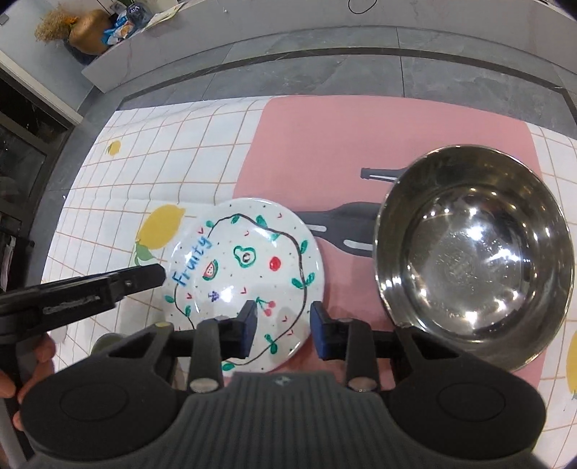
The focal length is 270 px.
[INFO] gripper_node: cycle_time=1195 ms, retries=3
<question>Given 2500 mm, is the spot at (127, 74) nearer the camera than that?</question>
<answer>yes</answer>
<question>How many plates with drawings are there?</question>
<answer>There is one plate with drawings.</answer>
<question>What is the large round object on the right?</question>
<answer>It is a shiny metal bowl.</answer>
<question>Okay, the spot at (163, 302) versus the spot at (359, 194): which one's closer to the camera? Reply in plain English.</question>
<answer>Looking at the spot at (163, 302) and the spot at (359, 194), what sits nearer the lens is the spot at (359, 194).</answer>
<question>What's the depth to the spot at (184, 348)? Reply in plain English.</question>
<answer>The camera sees the spot at (184, 348) at a depth of 82 mm.</answer>
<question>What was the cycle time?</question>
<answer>The cycle time was 1195 ms.</answer>
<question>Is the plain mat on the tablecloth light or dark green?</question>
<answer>Pink</answer>
